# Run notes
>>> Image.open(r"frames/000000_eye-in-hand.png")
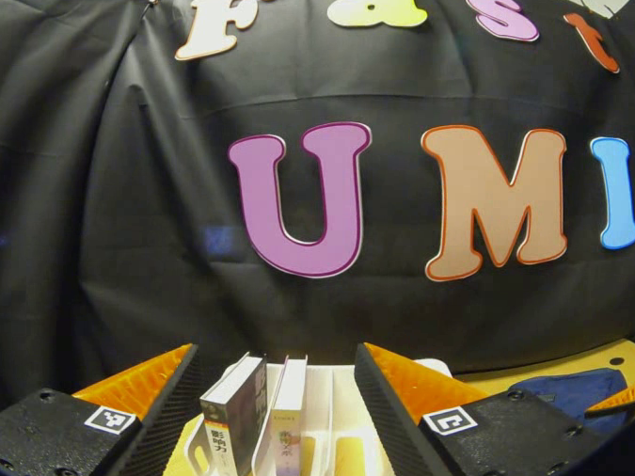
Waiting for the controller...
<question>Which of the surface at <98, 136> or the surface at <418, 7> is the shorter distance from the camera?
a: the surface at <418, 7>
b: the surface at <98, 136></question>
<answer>a</answer>
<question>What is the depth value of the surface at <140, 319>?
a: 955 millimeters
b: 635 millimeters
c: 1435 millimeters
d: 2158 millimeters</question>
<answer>b</answer>
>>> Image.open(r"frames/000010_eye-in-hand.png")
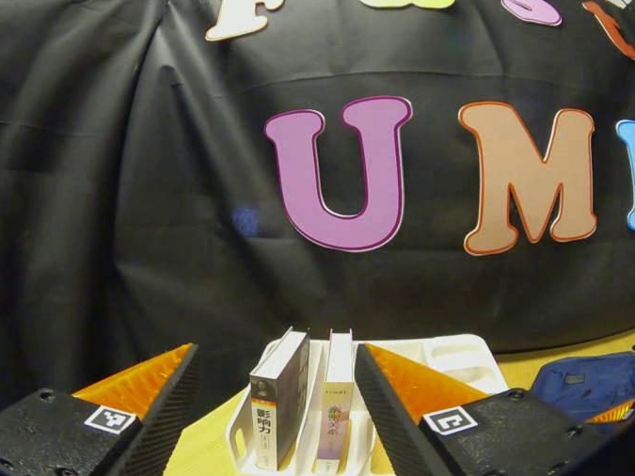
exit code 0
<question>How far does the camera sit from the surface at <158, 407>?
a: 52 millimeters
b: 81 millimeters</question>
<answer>b</answer>
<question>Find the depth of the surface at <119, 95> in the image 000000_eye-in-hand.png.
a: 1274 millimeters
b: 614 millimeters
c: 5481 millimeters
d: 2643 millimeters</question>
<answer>b</answer>
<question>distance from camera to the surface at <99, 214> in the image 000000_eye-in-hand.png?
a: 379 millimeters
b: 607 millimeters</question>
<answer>b</answer>
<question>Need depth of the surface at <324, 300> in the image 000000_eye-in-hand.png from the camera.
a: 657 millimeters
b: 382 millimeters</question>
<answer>a</answer>
